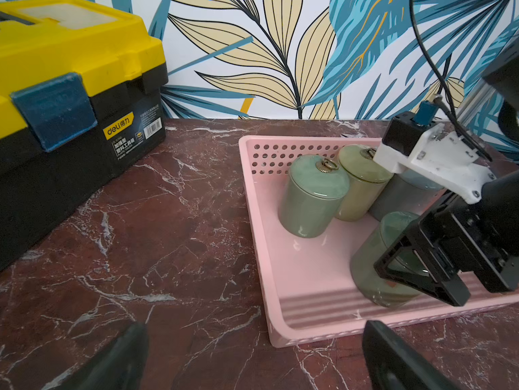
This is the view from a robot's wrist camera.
Is the olive-green tea canister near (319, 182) wider than 1 inch across?
[A] Yes
[B] No
A
In the image, is the pink basket near (317, 307) down or up with respect to the olive-green tea canister?
[A] up
[B] down
B
